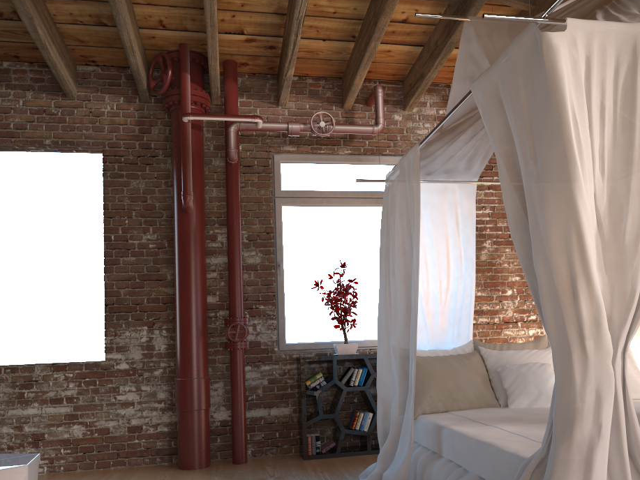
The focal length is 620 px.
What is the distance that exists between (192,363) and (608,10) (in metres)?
3.73

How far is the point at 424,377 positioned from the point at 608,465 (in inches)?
75.1

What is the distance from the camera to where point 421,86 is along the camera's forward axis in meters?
5.38

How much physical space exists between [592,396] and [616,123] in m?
0.99

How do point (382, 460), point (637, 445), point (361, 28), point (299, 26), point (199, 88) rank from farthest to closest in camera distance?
point (199, 88)
point (361, 28)
point (299, 26)
point (382, 460)
point (637, 445)

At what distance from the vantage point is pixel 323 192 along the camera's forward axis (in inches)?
225

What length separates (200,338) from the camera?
4.99 metres

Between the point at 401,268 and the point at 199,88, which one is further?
the point at 199,88

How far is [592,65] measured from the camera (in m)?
2.20

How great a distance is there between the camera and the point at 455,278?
4316 millimetres

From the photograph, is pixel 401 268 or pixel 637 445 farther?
pixel 401 268

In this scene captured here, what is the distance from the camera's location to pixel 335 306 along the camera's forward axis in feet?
17.3

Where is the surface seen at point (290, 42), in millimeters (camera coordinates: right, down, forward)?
(-213, -1424, 4666)

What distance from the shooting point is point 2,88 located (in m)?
5.39

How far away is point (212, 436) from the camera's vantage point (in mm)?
5159

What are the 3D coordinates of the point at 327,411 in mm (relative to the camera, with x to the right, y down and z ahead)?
(69, 1487, 5246)

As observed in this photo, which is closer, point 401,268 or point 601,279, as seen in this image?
point 601,279

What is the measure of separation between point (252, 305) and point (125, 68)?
7.54ft

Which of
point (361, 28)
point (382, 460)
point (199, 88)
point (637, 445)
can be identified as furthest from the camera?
point (199, 88)

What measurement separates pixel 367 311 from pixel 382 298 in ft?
4.87

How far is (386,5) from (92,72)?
8.84 feet

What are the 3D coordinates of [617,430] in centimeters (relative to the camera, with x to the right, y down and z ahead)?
(102, 65, 200)

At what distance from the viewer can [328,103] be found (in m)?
5.78
